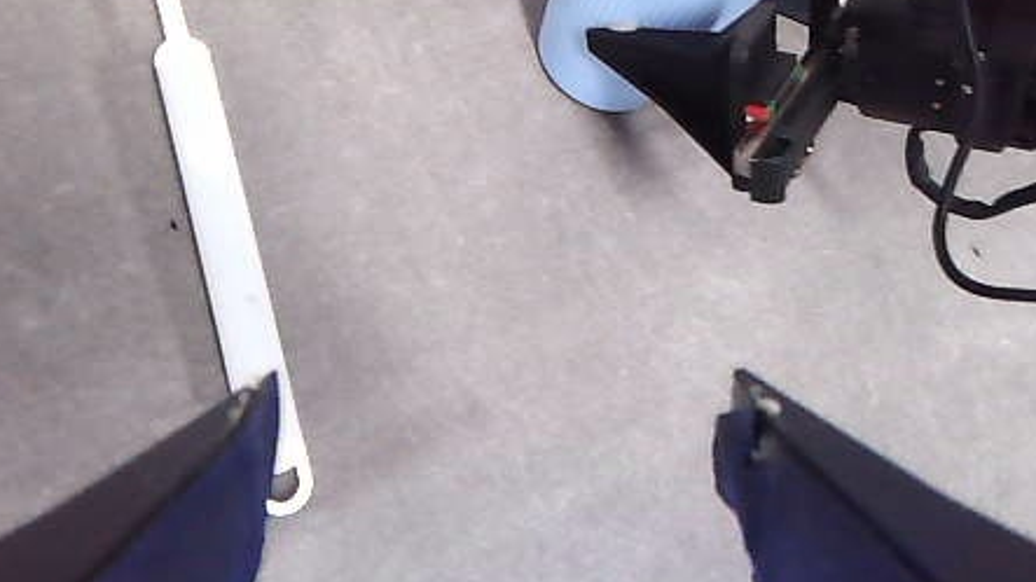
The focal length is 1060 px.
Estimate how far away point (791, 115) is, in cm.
34.8
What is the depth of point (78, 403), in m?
0.335
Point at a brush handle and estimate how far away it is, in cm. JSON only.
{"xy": [183, 64], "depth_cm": 37.1}
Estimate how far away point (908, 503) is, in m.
0.081
